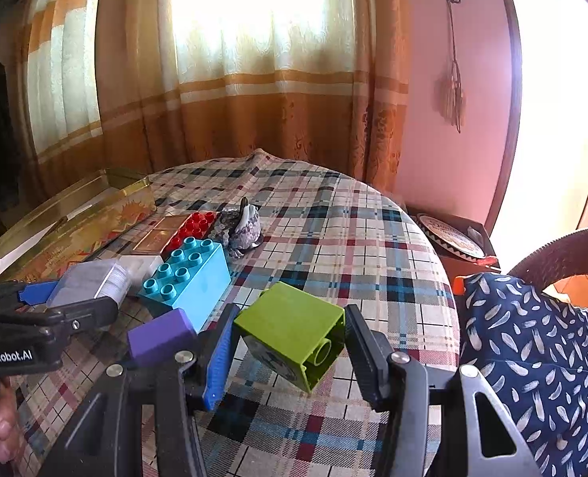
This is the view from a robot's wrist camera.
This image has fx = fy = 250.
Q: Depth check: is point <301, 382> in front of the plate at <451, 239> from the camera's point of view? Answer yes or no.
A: yes
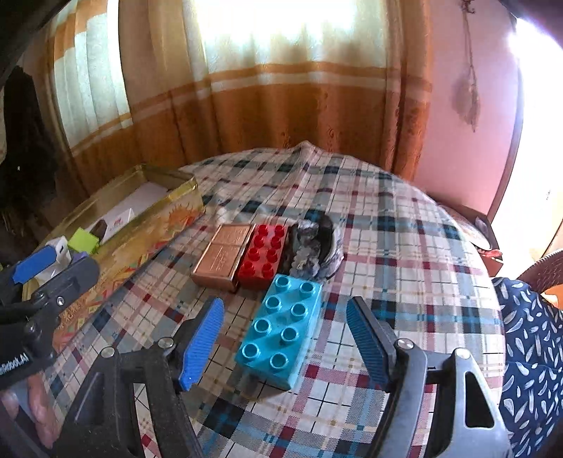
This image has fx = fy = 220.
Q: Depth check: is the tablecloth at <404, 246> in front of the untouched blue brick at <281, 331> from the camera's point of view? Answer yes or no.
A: no
